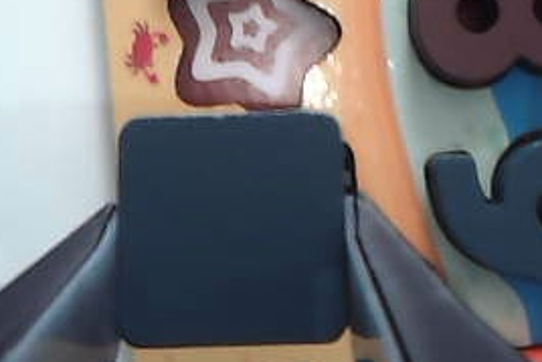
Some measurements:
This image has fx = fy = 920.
Can you estimate how wide the flat dark navy cube at pixel x=231, y=229 actually is?
=> about 2.8 cm
What's the z-distance of the flat dark navy cube at pixel x=231, y=229 from the camera?
=> about 11.2 cm
